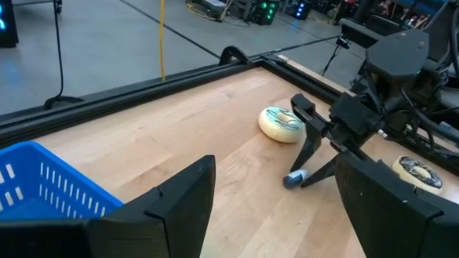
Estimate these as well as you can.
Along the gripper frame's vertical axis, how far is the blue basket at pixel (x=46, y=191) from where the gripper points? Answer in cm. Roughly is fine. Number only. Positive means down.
8
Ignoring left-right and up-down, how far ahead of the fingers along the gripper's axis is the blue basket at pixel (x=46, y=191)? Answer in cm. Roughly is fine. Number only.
9
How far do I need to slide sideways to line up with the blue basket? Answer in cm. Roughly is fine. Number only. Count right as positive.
-19
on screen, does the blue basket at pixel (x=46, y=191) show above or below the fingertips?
below
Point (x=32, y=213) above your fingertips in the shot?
no
